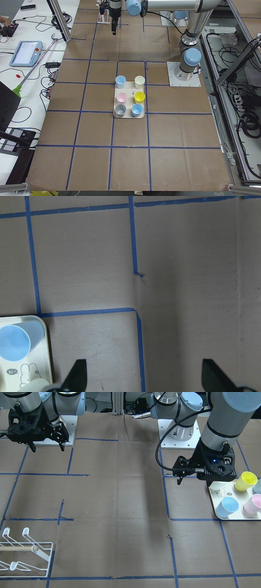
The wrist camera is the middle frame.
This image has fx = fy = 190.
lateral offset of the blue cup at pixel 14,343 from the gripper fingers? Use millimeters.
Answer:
left: 284 mm
